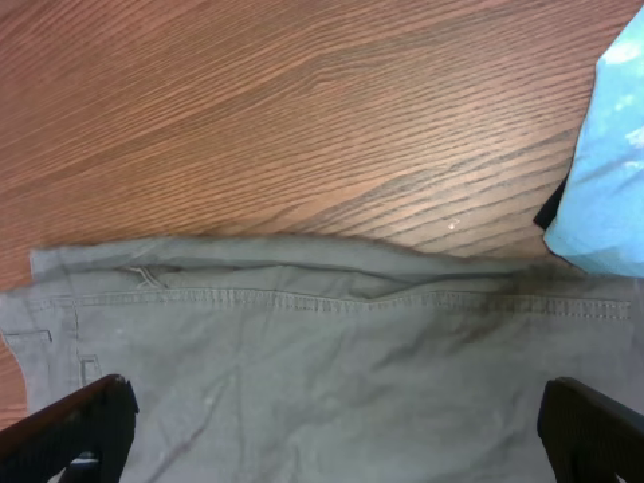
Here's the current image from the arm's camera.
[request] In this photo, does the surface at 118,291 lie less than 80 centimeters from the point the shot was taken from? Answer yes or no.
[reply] yes
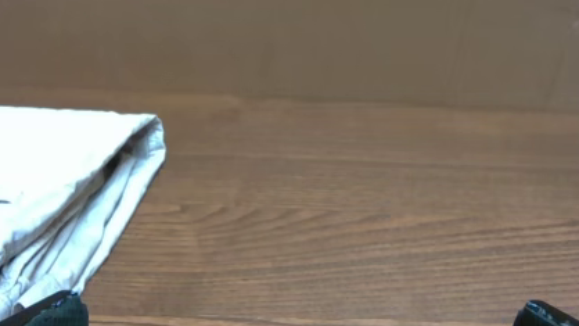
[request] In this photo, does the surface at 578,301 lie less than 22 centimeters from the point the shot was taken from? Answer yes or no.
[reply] no
